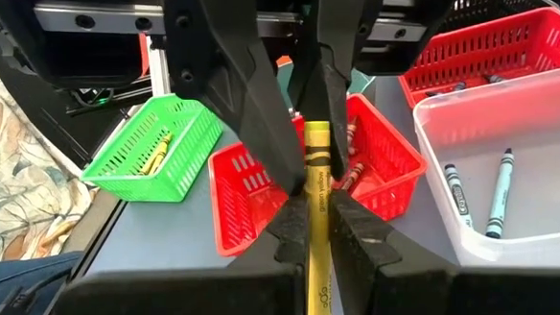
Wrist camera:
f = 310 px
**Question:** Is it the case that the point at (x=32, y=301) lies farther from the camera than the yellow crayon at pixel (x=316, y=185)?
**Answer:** Yes.

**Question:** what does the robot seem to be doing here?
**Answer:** sorting crayons by color

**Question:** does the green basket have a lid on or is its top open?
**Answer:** open top

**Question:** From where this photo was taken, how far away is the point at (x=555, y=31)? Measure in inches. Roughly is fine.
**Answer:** 11

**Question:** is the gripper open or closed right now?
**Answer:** closed around something

